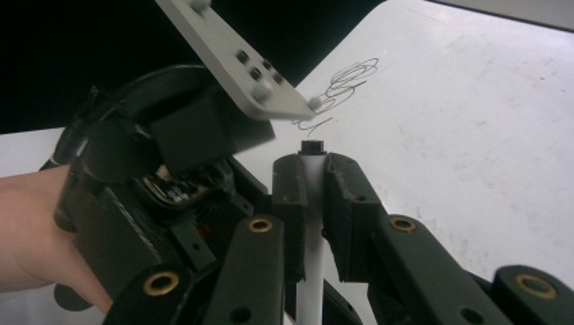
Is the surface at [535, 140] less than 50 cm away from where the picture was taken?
yes
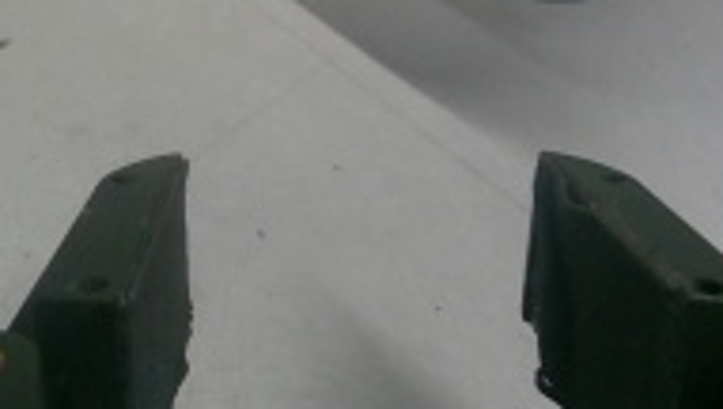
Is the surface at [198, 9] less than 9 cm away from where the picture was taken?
no
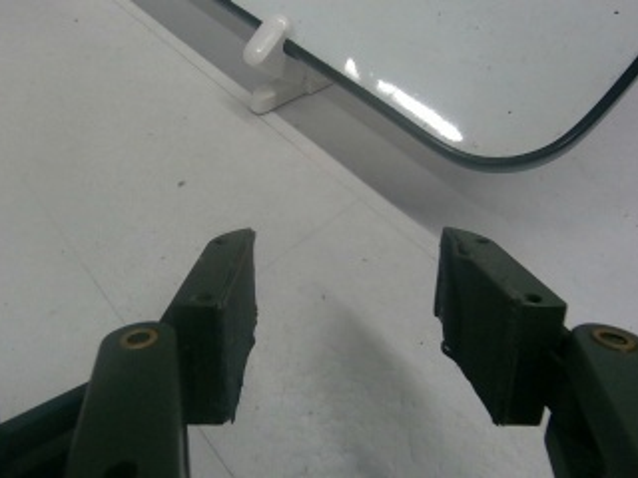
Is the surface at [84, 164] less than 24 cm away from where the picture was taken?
yes
